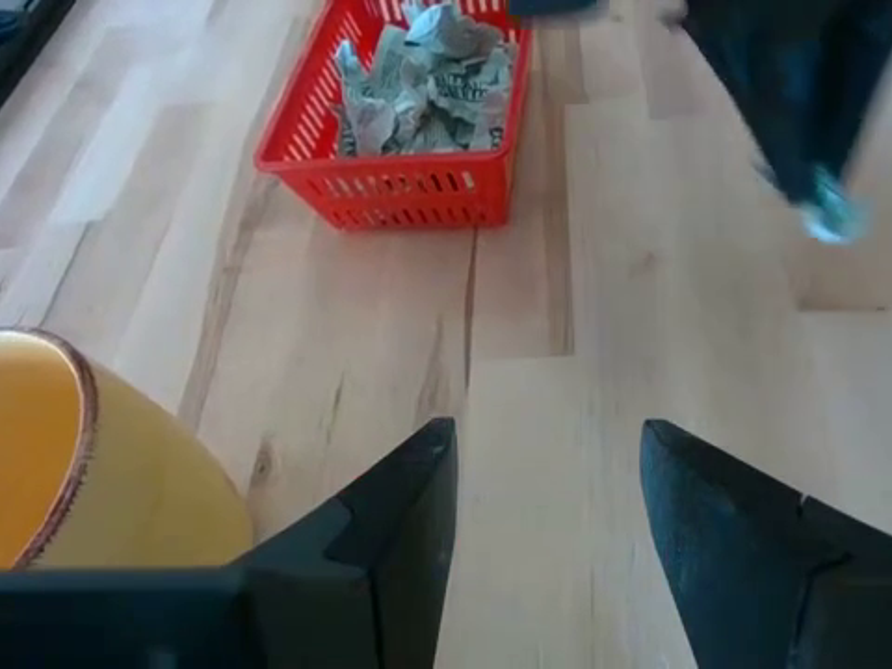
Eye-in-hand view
Determine the lateral and vertical displacement of the end effector required to align it with the orange cup at column 26, row 467 in the gripper's own frame. [cm] Tell me briefly. Shift it 15.8 cm to the left and 4.6 cm down.
Report the distance the orange cup at column 26, row 467 lies ahead of the fingertips along the gripper's heading. [cm] Tell me briefly. Roughly 6.5 cm ahead of the tips.
